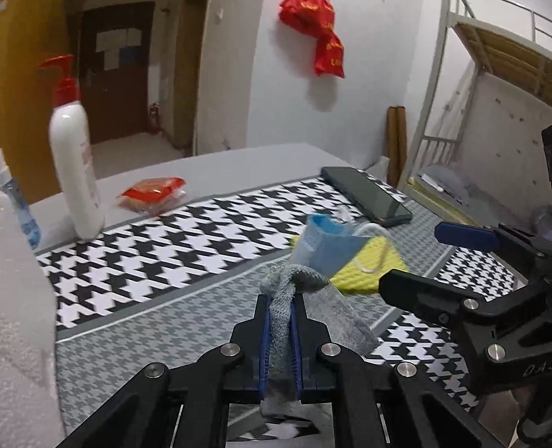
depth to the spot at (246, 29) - 1032mm
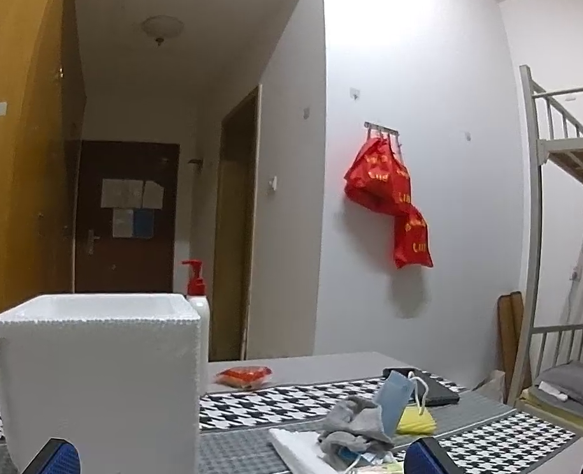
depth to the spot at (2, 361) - 230mm
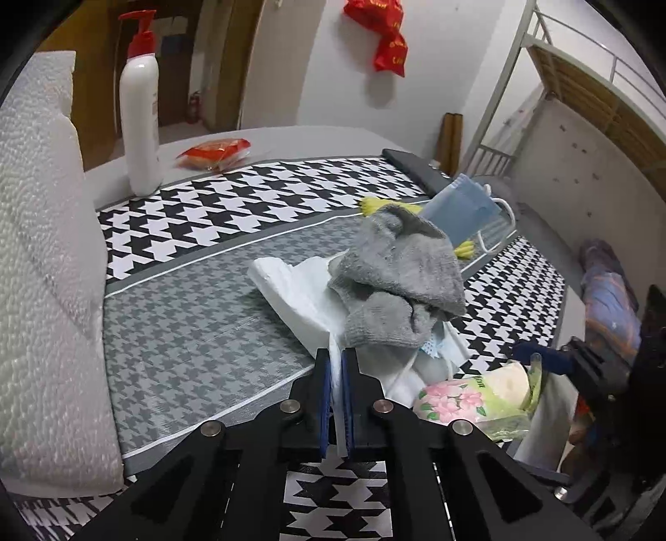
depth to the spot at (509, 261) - 271mm
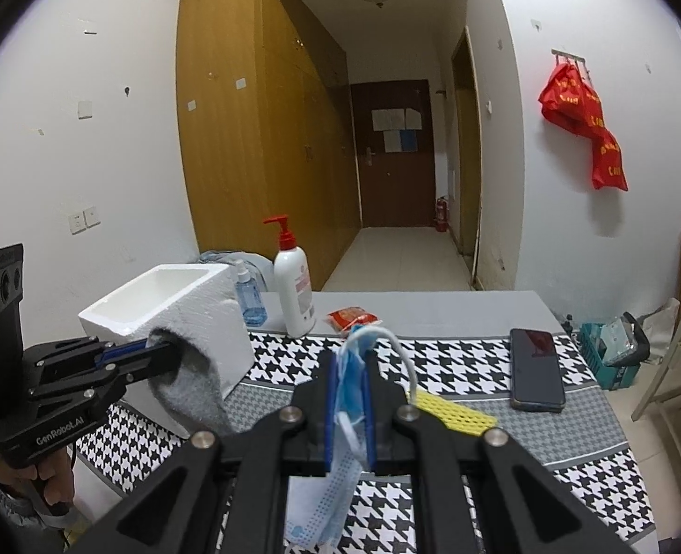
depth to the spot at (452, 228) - 3318mm
